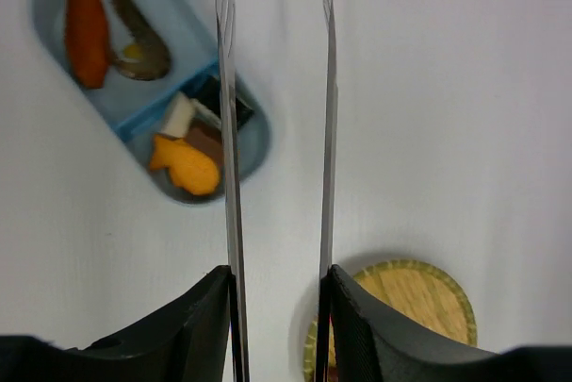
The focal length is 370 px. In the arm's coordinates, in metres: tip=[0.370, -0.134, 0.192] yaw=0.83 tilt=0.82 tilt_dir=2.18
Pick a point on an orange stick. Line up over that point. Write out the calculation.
Orange stick: pixel (87, 42)
Going straight down, the gripper lands at: (233, 234)
Error right in the picture ≈ -0.108 m
Error up in the picture ≈ 0.146 m
Picture right, in the arm's axes = (cos(yaw), sin(yaw)) = (cos(0.83), sin(0.83)) = (0.675, 0.738)
Picture up, in the arm's axes = (-sin(yaw), cos(yaw)) = (-0.738, 0.675)
Move = error right · picture right + error up · picture up = -0.108 · (0.675, 0.738) + 0.146 · (-0.738, 0.675) = (-0.181, 0.019) m
Goal = tip + move = (0.370, -0.134) + (-0.181, 0.019) = (0.189, -0.115) m
Length of the move = √((-0.181)² + 0.019²) = 0.182 m
Lined up already (within 0.02 m)? 0.182 ≥ 0.02, so no
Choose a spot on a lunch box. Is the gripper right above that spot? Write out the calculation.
Lunch box: pixel (131, 92)
Going straight down, the gripper lands at: (233, 234)
Error right in the picture ≈ -0.080 m
Error up in the picture ≈ 0.114 m
Picture right, in the arm's axes = (cos(yaw), sin(yaw)) = (cos(0.83), sin(0.83)) = (0.675, 0.738)
Picture up, in the arm's axes = (-sin(yaw), cos(yaw)) = (-0.738, 0.675)
Move = error right · picture right + error up · picture up = -0.080 · (0.675, 0.738) + 0.114 · (-0.738, 0.675) = (-0.138, 0.018) m
Goal = tip + move = (0.370, -0.134) + (-0.138, 0.018) = (0.232, -0.116) m
Length of the move = √((-0.138)² + 0.018²) = 0.139 m
Lined up (within 0.02 m)? 0.139 ≥ 0.02, so no
